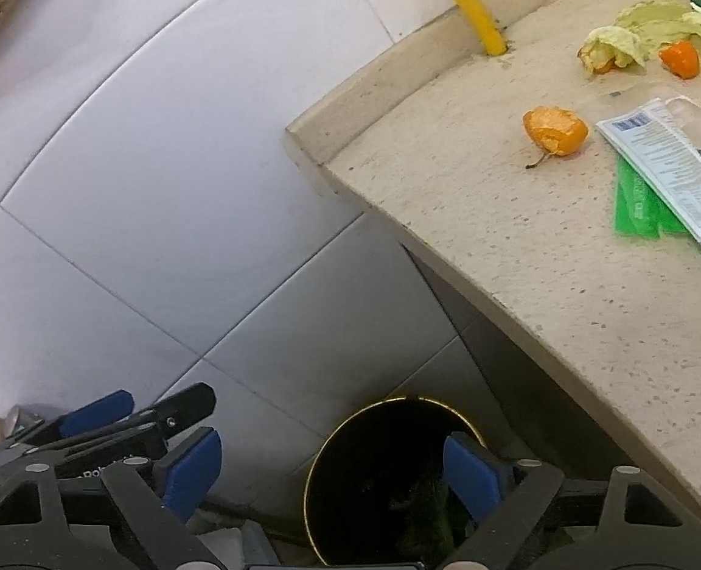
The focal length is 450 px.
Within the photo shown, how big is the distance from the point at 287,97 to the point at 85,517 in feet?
1.090

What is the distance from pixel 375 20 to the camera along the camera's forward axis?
1.093 ft

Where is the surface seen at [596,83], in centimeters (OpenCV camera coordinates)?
(16.8, -14.3, 26.0)

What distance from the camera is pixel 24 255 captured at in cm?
29.6

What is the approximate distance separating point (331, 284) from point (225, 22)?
0.865 ft

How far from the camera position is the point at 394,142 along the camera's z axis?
0.332m

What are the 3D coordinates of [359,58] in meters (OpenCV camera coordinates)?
(0.008, -0.188, 0.346)

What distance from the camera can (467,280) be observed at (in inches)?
8.83

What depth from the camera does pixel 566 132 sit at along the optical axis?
0.224 meters

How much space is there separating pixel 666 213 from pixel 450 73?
0.787 ft

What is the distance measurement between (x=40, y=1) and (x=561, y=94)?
36.3 cm

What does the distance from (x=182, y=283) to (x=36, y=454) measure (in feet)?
0.723

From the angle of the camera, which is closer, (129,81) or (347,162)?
(129,81)

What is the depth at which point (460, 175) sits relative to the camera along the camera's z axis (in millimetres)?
271

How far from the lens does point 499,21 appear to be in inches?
14.23

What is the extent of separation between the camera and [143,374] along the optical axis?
0.403 meters

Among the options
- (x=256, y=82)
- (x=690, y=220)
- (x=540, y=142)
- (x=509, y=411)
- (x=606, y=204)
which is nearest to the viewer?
(x=690, y=220)

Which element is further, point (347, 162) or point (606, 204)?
point (347, 162)

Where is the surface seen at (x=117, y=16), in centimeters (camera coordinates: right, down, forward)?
(-15.9, -19.3, 24.7)

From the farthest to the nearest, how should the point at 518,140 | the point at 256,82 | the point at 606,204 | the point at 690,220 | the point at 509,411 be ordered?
the point at 509,411 → the point at 256,82 → the point at 518,140 → the point at 606,204 → the point at 690,220

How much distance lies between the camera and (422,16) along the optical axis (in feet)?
1.135

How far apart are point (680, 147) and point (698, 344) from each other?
0.354ft

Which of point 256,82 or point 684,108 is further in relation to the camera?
point 256,82
